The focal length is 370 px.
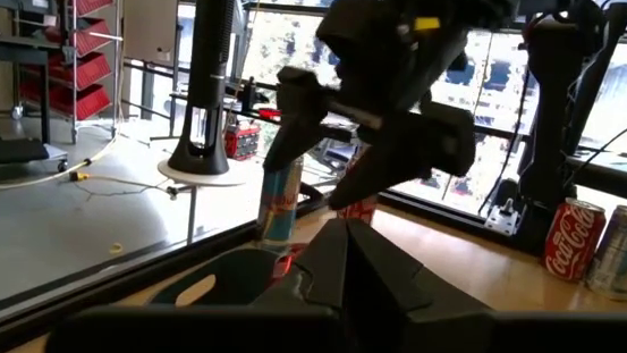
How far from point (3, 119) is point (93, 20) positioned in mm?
1299

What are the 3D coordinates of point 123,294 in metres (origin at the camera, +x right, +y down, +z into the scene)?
(-0.194, 0.120, 0.367)

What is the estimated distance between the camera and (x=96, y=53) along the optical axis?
365.6 centimetres

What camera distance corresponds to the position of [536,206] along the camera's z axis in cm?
67.5

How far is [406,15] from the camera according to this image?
0.291 meters

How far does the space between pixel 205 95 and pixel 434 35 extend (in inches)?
48.42

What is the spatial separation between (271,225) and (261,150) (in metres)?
3.542

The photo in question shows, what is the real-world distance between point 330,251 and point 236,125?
12.063 feet

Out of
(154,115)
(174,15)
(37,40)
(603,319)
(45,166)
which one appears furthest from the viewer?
(154,115)

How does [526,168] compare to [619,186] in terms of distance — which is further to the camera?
[619,186]

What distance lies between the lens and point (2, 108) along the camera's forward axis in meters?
3.611

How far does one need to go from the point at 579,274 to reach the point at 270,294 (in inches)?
26.94

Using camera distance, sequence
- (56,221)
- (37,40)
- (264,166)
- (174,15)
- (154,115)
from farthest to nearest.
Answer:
(154,115)
(174,15)
(37,40)
(56,221)
(264,166)

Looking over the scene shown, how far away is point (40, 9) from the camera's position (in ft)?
7.984

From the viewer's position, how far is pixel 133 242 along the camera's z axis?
6.844ft

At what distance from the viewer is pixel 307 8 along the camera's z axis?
3504 mm

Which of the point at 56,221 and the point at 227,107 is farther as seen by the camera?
the point at 227,107

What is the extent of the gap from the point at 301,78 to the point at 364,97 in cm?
6.2

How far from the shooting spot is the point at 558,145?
0.585 meters

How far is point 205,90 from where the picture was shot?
1.391 metres

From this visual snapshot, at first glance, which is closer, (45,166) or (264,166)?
(264,166)

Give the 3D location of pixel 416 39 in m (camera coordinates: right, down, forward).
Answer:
(0.081, -0.108, 0.289)

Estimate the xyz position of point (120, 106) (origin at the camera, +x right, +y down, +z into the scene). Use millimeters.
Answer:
(-2262, -824, 4209)
